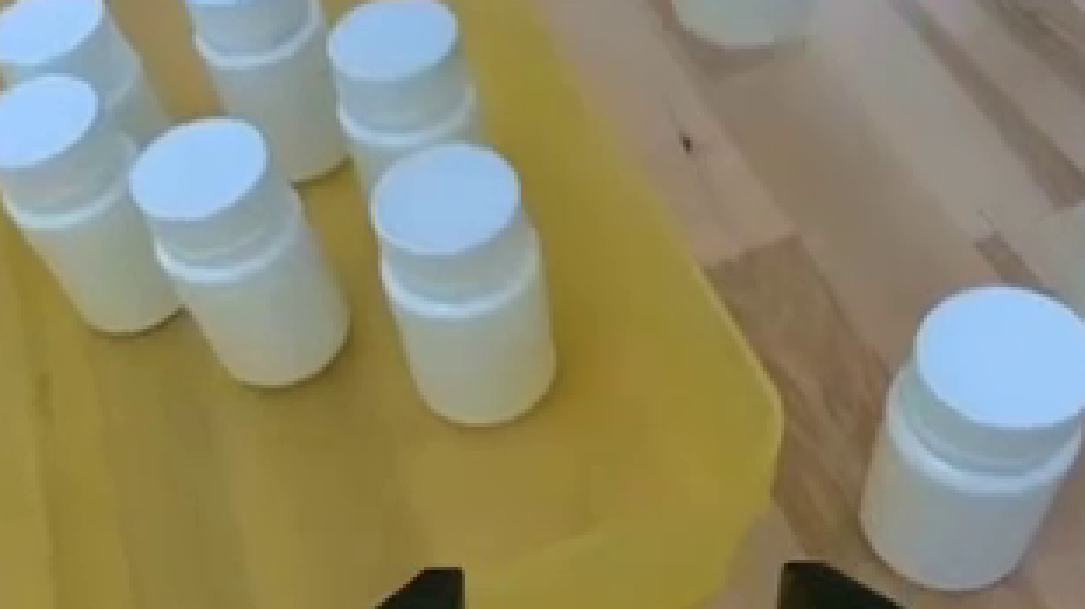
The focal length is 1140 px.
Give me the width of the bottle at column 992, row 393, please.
Maybe 3.9 cm.
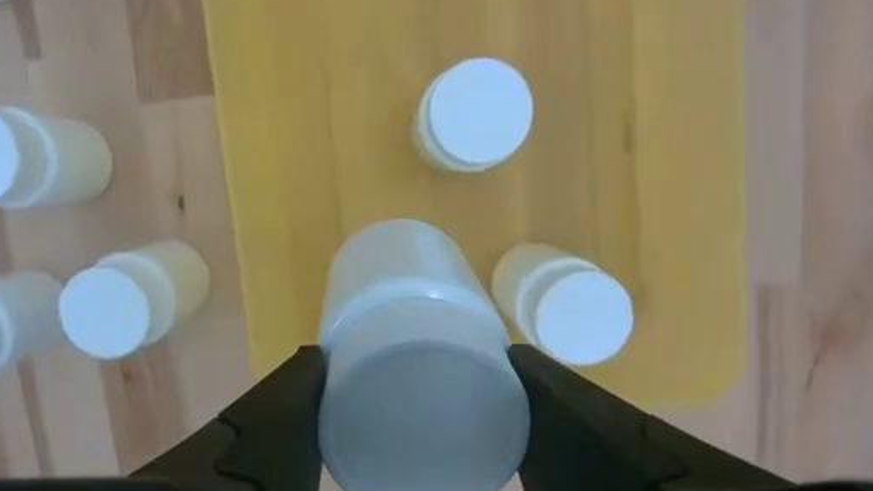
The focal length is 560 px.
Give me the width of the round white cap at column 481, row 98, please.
Maybe 3.5 cm.
